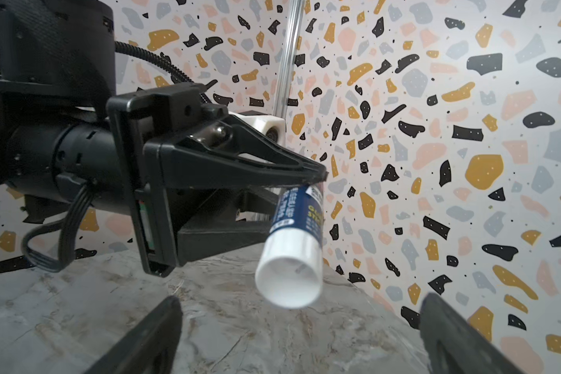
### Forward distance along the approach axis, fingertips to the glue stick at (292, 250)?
1.1cm

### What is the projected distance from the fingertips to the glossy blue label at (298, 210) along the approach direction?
3.5cm

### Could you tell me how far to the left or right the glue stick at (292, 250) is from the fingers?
left 0.2cm

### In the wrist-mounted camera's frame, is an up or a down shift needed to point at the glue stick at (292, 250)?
up

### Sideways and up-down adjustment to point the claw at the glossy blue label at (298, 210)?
left 0.0cm; up 1.4cm

